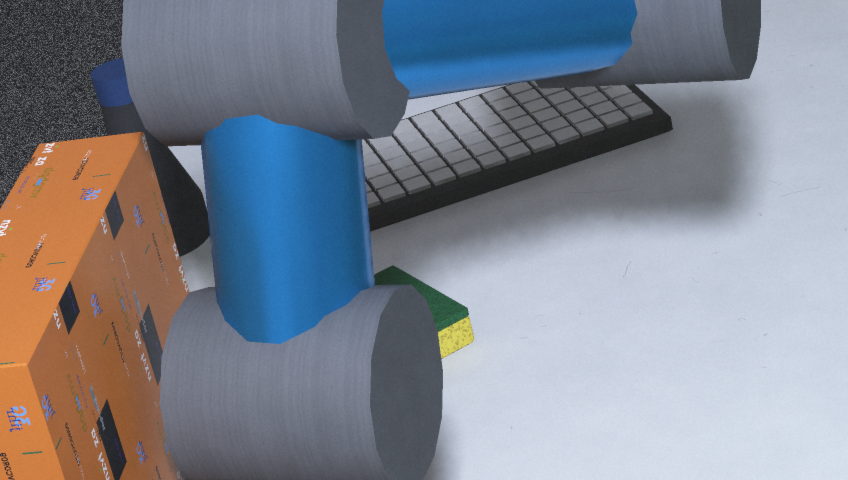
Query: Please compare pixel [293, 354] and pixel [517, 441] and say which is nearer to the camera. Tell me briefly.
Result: Pixel [293, 354], it seems.
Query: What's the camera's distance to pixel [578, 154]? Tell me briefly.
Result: It's roughly 1.65 m from the lens.
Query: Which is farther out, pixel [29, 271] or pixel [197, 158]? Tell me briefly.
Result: Pixel [197, 158] sits farther back.
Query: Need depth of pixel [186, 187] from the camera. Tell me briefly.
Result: Somewhere near 1.40 m.
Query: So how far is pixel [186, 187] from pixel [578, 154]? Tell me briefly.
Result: It comes to 0.36 m.
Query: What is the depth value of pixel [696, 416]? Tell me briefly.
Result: It's 1.35 m away.
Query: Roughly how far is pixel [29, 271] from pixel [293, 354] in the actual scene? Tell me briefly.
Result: Straight line: 0.12 m.
